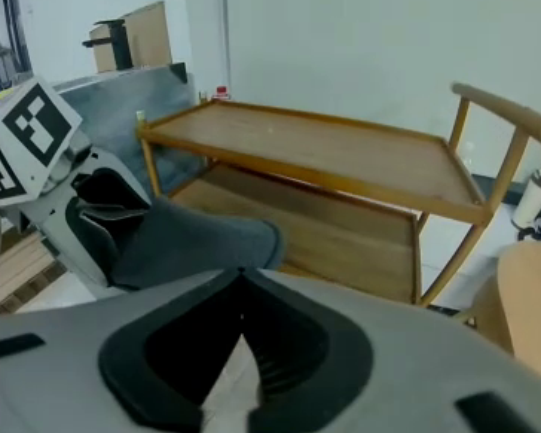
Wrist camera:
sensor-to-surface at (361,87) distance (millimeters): 566
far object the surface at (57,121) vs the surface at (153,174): surface at (153,174)
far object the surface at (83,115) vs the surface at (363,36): surface at (363,36)
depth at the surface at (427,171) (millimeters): 330
